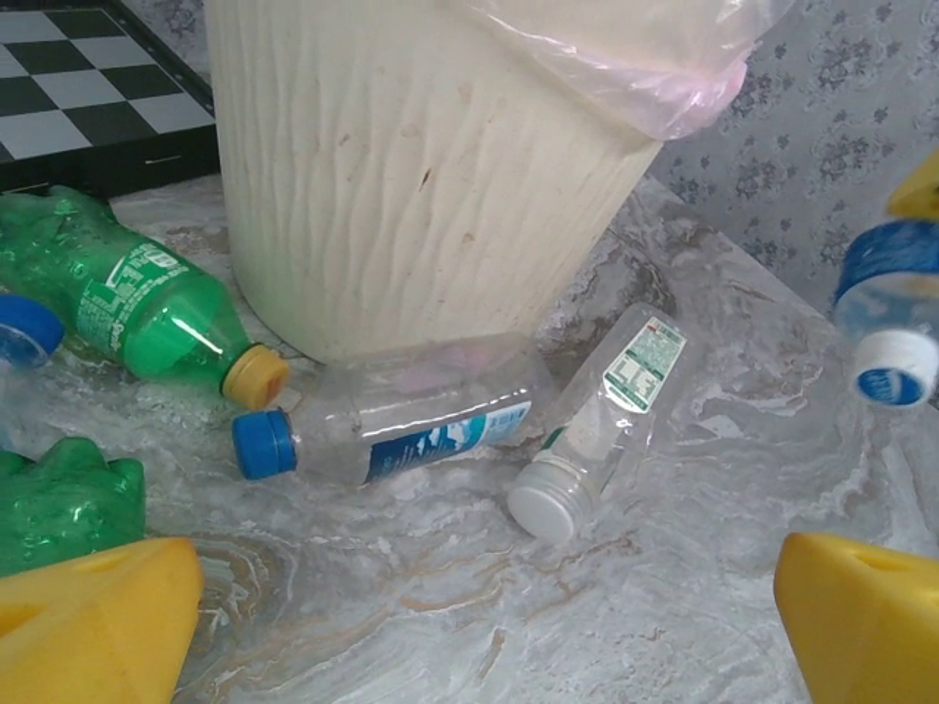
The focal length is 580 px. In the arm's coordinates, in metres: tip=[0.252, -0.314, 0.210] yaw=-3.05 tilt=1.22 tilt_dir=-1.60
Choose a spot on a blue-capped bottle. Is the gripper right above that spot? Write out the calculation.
Blue-capped bottle: at (396, 436)
Spot straight below the gripper: below the picture
Offset right in the picture ≈ 0.002 m
Offset up in the picture ≈ 0.116 m
Picture right, in the arm's axes = (cos(yaw), sin(yaw)) = (cos(-3.05), sin(-3.05)) = (-0.996, -0.091)
Picture up, in the arm's axes = (-sin(yaw), cos(yaw)) = (0.091, -0.996)
Move = offset right · picture right + offset up · picture up = 0.002 · (-0.996, -0.091) + 0.116 · (0.091, -0.996) = (0.009, -0.116) m
Goal = tip + move = (0.252, -0.314) + (0.009, -0.116) = (0.261, -0.430) m
Length of the move = √(0.009² + (-0.116)²) = 0.116 m
Lined up (within 0.02 m)? 0.116 ≥ 0.02, so no
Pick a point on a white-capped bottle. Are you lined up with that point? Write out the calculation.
White-capped bottle: at (594, 433)
Spot straight below the gripper: below the picture
Offset right in the picture ≈ 0.106 m
Offset up in the picture ≈ 0.140 m
Picture right, in the arm's axes = (cos(yaw), sin(yaw)) = (cos(-3.05), sin(-3.05)) = (-0.996, -0.091)
Picture up, in the arm's axes = (-sin(yaw), cos(yaw)) = (0.091, -0.996)
Move = offset right · picture right + offset up · picture up = 0.106 · (-0.996, -0.091) + 0.140 · (0.091, -0.996) = (-0.093, -0.149) m
Goal = tip + move = (0.252, -0.314) + (-0.093, -0.149) = (0.159, -0.463) m
Length of the move = √((-0.093)² + (-0.149)²) = 0.176 m
Lined up (within 0.02 m)? 0.176 ≥ 0.02, so no
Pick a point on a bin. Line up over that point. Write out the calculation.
Bin: at (426, 176)
Spot straight below the gripper: below the picture
Offset right in the picture ≈ -0.013 m
Offset up in the picture ≈ 0.166 m
Picture right, in the arm's axes = (cos(yaw), sin(yaw)) = (cos(-3.05), sin(-3.05)) = (-0.996, -0.091)
Picture up, in the arm's axes = (-sin(yaw), cos(yaw)) = (0.091, -0.996)
Move = offset right · picture right + offset up · picture up = -0.013 · (-0.996, -0.091) + 0.166 · (0.091, -0.996) = (0.028, -0.164) m
Goal = tip + move = (0.252, -0.314) + (0.028, -0.164) = (0.280, -0.478) m
Length of the move = √(0.028² + (-0.164)²) = 0.166 m
Lined up already (within 0.02 m)? 0.166 ≥ 0.02, so no
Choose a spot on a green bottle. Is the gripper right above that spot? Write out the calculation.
Green bottle: at (140, 301)
Spot straight below the gripper: below the picture
Offset right in the picture ≈ -0.125 m
Offset up in the picture ≈ 0.159 m
Picture right, in the arm's axes = (cos(yaw), sin(yaw)) = (cos(-3.05), sin(-3.05)) = (-0.996, -0.091)
Picture up, in the arm's axes = (-sin(yaw), cos(yaw)) = (0.091, -0.996)
Move = offset right · picture right + offset up · picture up = -0.125 · (-0.996, -0.091) + 0.159 · (0.091, -0.996) = (0.139, -0.147) m
Goal = tip + move = (0.252, -0.314) + (0.139, -0.147) = (0.391, -0.461) m
Length of the move = √(0.139² + (-0.147)²) = 0.202 m
Lined up (within 0.02 m)? 0.202 ≥ 0.02, so no
